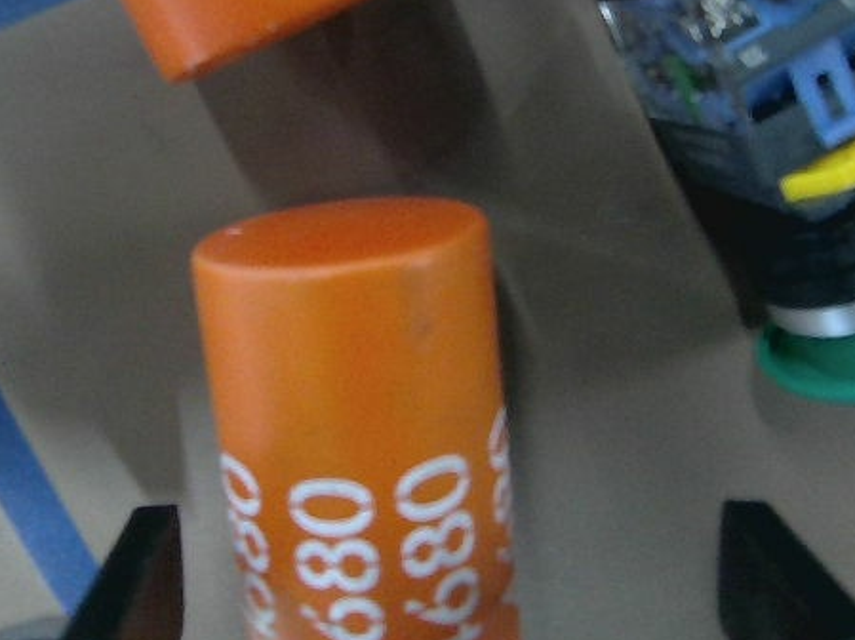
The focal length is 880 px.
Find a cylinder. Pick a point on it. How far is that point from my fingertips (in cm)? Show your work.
Where the fingertips would meet: pixel (454, 514), depth ≈ 16.0 cm
Cylinder: pixel (349, 309), depth ≈ 11.5 cm
Forward = object depth - fingertip depth = 11.5 - 16.0 = -4.5 cm
Right of the fingertips ≈ -1.7 cm
Down from the fingertips ≈ -4.3 cm
Distance = sqrt(forward^2 + right^2 + down^2) = sqrt((-4.5)^2 + (-1.7)^2 + (-4.3)^2) = 6.5 cm
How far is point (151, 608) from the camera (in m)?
0.126
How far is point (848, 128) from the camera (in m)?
0.129
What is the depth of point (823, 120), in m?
0.129
